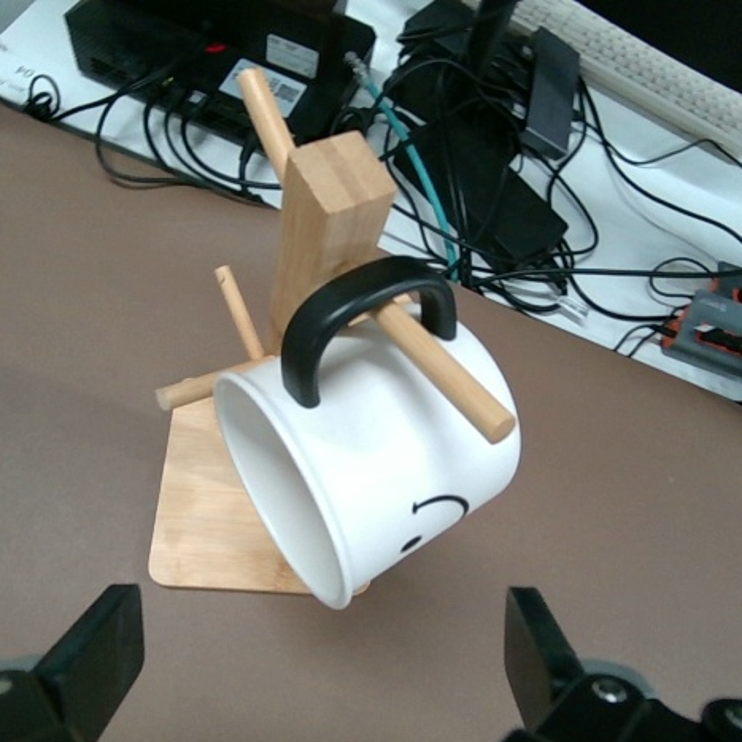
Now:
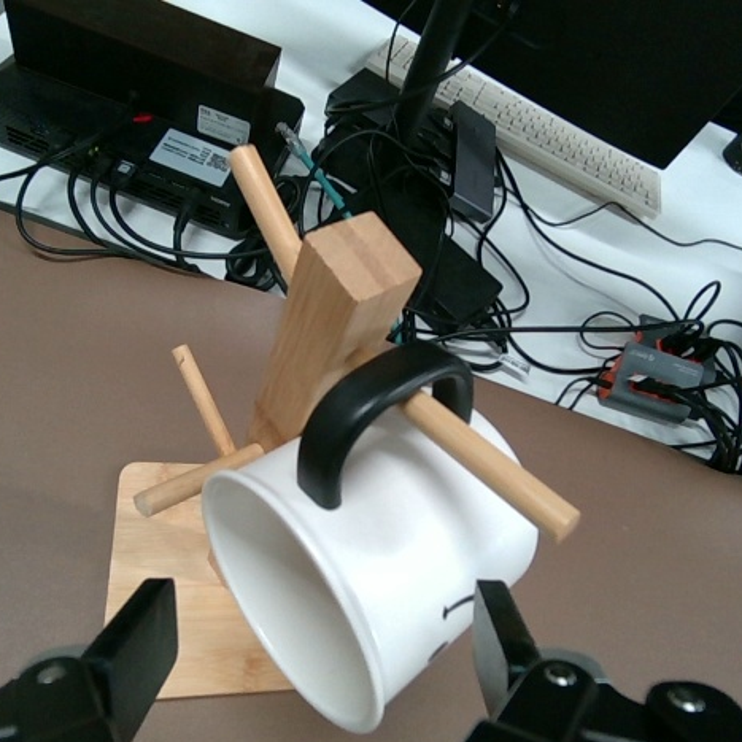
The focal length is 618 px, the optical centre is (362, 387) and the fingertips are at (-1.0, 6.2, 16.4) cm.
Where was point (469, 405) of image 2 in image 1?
[453, 322]
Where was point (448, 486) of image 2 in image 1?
[423, 398]
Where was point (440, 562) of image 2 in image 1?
[412, 467]
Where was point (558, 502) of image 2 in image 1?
[495, 406]
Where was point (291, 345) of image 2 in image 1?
[287, 258]
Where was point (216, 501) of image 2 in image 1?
[225, 401]
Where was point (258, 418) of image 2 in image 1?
[271, 330]
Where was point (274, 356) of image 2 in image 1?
[277, 270]
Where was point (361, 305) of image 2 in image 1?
[333, 218]
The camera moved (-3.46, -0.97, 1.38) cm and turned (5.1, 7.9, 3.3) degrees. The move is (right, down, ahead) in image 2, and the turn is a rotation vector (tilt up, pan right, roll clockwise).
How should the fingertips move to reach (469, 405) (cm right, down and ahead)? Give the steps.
Same point in image 1: (453, 322)
Lens distortion: small
With the camera's turn undone = (453, 322) rotated by (-5.1, -7.9, -3.3) degrees = (365, 375)
Parallax in x = 365 - 469 = -104 px
Pixels from centre = 365 - 362 = 3 px
Depth = (focal length × move right - pixels from centre × move ahead) / parallax = (618 × (-3.46) - 3 × 1.38) / (-104) = (-2138.28 - 4.14) / (-104) = -2142.42 / (-104) = 20.6 cm
Right of the camera = (x - centre x) × depth / focal length = (469 - 362) × 20.6 / 618 = 3.6 cm
Down from the camera = (y - centre y) × depth / focal length = (405 - 387) × 20.6 / 618 = 0.6 cm
From the fingertips = (right, down, depth) - fingertips = (3.6, 0.6, 20.6) - (-1.0, 6.2, 16.4) = (4.6, -5.6, 4.2) cm
Between the fingers? no
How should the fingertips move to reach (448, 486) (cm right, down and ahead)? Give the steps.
Same point in image 1: (423, 398)
Lens distortion: small
With the camera's turn undone = (423, 398) rotated by (-5.1, -7.9, -3.3) degrees = (340, 452)
Parallax in x = 340 - 448 = -108 px
Pixels from centre = 340 - 362 = -22 px
Depth = (focal length × move right - pixels from centre × move ahead) / parallax = (618 × (-3.46) - (-22) × 1.38) / (-108) = (-2138.28 - (-30.36)) / (-108) = -2107.92 / (-108) = 19.5 cm
Right of the camera = (x - centre x) × depth / focal length = (448 - 362) × 19.5 / 618 = 2.7 cm
Down from the camera = (y - centre y) × depth / focal length = (486 - 387) × 19.5 / 618 = 3.1 cm
From the fingertips = (right, down, depth) - fingertips = (2.7, 3.1, 19.5) - (-1.0, 6.2, 16.4) = (3.7, -3.1, 3.1) cm
Between the fingers? no
